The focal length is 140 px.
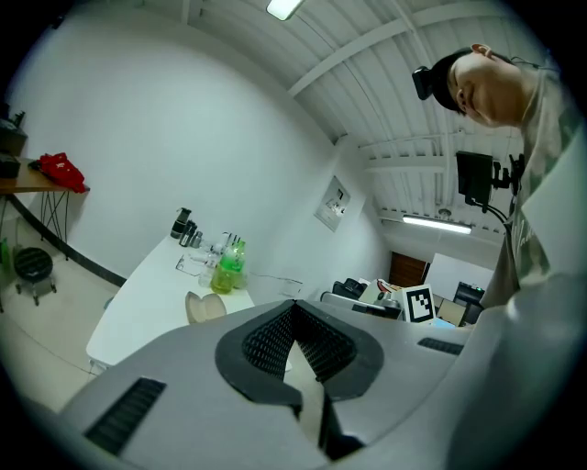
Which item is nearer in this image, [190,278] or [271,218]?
[190,278]

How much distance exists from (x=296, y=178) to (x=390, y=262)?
4931 millimetres

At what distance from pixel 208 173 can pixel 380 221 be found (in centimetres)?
369.2

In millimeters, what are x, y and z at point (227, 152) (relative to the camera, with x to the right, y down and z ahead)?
(-608, -751, 1104)

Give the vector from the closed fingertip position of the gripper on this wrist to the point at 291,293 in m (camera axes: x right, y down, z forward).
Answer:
(-0.029, 0.679, 1.527)

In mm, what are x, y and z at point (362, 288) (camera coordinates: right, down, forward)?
(960, 752, 1722)

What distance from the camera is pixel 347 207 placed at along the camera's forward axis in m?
1.886

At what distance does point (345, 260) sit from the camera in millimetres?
2538

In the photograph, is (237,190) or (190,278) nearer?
(190,278)

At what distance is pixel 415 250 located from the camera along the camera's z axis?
10.811 ft

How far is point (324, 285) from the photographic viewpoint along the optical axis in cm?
198.7

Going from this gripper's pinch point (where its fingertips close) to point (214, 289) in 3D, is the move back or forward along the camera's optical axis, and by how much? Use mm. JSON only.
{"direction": "forward", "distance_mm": 501}

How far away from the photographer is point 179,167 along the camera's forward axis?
919 mm

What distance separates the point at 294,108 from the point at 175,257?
1914mm

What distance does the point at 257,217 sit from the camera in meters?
1.416

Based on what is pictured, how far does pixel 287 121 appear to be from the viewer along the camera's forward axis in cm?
133.0

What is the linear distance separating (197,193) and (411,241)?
14.597ft

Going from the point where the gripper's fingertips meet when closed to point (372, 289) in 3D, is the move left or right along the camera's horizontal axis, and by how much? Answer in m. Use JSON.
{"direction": "right", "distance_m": 0.657}

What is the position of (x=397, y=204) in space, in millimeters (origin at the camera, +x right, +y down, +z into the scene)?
(2287, -654, 2585)

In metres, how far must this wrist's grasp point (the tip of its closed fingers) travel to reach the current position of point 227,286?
0.667

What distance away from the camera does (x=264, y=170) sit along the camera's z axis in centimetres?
133.8

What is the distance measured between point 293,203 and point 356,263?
2111 mm

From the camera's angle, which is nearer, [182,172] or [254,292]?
[182,172]

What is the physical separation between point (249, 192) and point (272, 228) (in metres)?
0.461

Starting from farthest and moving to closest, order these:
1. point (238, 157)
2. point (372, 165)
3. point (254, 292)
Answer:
point (372, 165) > point (254, 292) > point (238, 157)

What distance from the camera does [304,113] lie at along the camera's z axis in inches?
55.60

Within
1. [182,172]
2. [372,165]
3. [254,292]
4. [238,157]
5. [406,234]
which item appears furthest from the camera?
[406,234]
